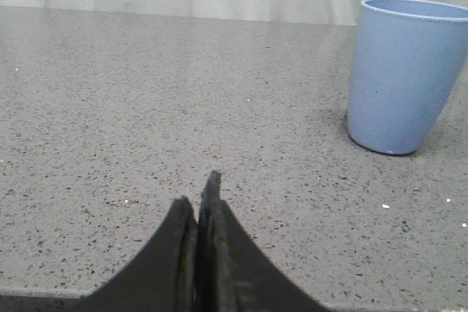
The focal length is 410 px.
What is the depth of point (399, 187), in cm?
28.1
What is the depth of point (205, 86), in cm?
43.9
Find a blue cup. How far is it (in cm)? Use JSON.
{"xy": [403, 75], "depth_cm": 28.3}
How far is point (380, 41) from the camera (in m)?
0.28
